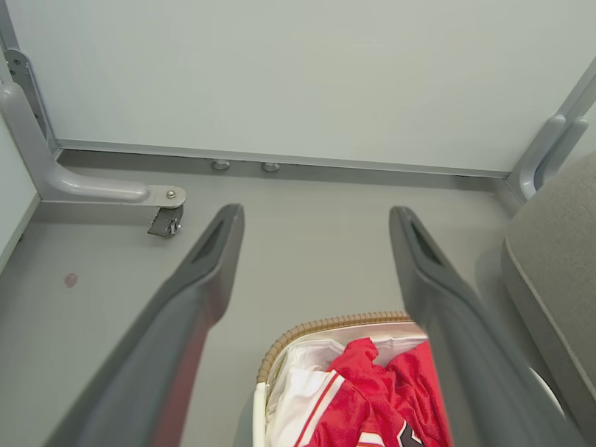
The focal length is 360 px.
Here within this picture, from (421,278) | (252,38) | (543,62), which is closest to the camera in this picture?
(421,278)

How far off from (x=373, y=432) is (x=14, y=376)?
0.434m

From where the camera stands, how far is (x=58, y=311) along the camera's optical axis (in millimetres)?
512

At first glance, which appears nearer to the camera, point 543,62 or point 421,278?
point 421,278

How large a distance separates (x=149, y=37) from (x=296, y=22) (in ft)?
0.721

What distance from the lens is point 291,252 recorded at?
2.118 feet

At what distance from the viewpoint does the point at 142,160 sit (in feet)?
2.423

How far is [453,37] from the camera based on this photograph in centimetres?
55.7

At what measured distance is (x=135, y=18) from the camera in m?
0.485

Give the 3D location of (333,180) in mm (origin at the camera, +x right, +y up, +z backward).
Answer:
(82, 100, -800)

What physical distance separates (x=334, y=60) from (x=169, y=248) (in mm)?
416

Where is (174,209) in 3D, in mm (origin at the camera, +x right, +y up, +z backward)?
(-201, 24, -595)

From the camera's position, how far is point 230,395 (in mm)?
479

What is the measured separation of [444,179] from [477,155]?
0.119 m

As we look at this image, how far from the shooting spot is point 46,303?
516mm

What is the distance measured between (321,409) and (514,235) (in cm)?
41.8

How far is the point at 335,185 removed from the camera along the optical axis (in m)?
0.787

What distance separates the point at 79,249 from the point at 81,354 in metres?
0.176

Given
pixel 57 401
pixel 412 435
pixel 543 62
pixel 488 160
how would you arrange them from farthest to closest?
pixel 488 160 > pixel 543 62 > pixel 57 401 > pixel 412 435

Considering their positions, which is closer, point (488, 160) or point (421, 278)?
point (421, 278)

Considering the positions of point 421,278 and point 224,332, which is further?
point 224,332

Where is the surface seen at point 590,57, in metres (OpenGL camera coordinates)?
(0.543, 0.306, -0.609)

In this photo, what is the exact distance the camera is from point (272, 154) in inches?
27.42
